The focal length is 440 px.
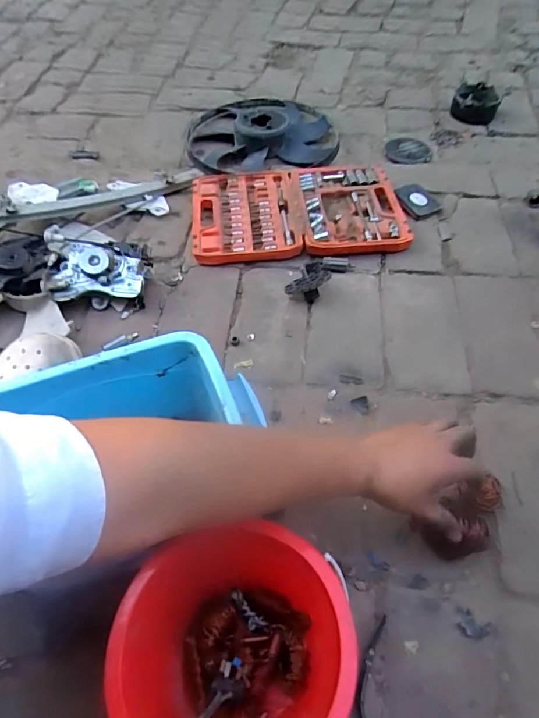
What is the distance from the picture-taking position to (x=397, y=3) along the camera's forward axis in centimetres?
137.1

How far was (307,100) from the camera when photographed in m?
1.11

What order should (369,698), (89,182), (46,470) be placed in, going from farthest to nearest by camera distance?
(89,182)
(369,698)
(46,470)

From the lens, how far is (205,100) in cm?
112.7

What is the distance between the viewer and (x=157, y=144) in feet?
3.48

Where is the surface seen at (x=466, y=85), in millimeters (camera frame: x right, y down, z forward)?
(455, -632, 1023)

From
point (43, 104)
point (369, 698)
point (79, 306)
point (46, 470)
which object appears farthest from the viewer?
point (43, 104)

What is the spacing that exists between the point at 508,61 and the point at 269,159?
0.76 meters

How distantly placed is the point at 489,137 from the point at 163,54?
3.117ft

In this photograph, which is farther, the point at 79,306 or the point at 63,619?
the point at 79,306

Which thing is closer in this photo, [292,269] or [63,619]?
[63,619]

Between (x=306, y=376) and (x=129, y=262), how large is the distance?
338mm

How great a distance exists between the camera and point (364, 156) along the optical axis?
3.222 ft

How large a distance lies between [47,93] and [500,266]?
1.20m

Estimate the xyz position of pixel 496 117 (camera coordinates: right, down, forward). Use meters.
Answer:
(0.521, -0.555, 1.017)

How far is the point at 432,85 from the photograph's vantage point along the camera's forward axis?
117.5cm

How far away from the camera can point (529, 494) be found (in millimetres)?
532

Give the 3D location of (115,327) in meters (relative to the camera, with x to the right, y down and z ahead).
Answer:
(-0.245, -0.049, 0.704)

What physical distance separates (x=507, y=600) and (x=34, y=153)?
47.96 inches

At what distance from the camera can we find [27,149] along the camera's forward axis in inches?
41.15

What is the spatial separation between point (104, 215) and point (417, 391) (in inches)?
25.55

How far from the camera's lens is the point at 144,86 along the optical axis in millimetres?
1181

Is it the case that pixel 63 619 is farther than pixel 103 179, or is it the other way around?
pixel 103 179
